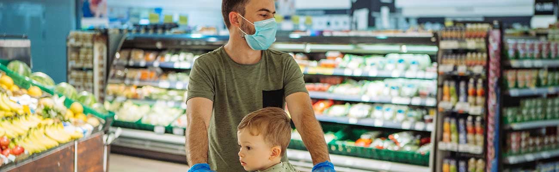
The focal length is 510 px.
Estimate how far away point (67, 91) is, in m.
4.35
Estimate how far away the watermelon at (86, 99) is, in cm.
450.0
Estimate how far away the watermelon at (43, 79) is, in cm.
432.8
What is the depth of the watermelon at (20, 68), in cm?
428.1
